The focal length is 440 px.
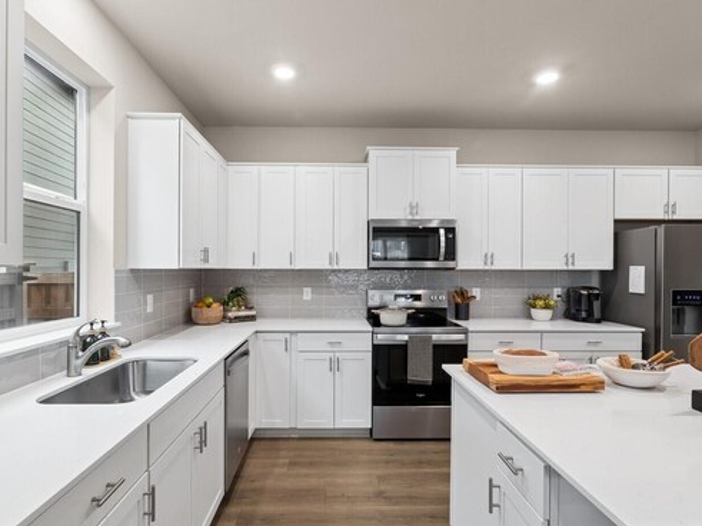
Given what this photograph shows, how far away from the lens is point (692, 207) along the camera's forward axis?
3.91m

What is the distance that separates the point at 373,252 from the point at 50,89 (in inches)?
95.0

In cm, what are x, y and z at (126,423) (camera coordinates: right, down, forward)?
(-68, 49, 130)

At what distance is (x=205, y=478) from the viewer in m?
2.05

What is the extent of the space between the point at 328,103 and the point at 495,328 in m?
2.25

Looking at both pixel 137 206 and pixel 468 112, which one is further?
pixel 468 112

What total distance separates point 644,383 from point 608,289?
8.85ft

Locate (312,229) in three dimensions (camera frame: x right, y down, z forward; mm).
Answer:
(-334, -285, 3774)

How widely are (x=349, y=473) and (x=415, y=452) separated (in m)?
0.61

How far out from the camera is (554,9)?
2317 millimetres

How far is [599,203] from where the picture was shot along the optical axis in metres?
3.87

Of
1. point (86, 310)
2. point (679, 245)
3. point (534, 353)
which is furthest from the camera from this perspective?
point (679, 245)

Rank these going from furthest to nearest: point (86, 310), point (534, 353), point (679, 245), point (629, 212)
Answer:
point (629, 212), point (679, 245), point (86, 310), point (534, 353)

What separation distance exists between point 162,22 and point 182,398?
2.00m

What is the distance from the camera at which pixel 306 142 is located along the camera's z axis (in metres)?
4.14

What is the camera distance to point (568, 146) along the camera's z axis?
424cm

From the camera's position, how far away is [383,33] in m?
2.52

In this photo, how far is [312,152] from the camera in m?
4.14

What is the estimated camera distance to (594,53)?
2.78m

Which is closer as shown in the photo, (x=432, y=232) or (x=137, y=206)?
(x=137, y=206)

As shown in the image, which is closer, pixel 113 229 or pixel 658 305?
pixel 113 229

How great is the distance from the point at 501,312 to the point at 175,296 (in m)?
2.90

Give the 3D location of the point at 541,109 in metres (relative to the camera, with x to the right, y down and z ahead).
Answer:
(1.57, -1.27, 3.71)
